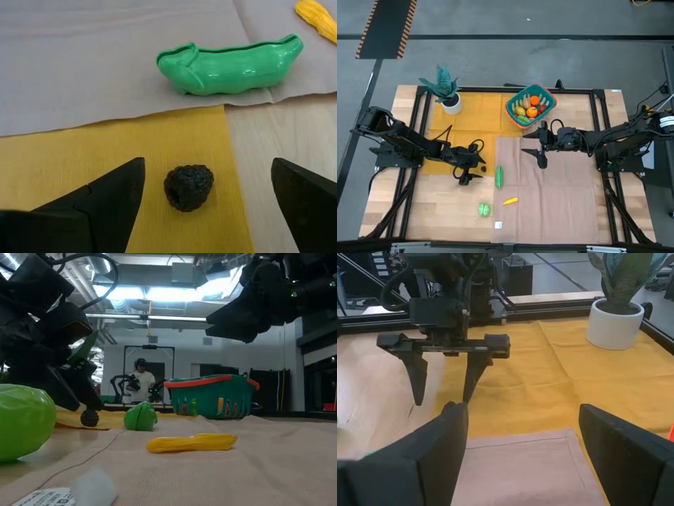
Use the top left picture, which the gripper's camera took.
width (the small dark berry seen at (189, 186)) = 1.0 in.
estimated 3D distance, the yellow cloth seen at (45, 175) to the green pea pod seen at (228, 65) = 4.9 in.
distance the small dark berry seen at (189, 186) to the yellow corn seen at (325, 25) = 7.1 in.
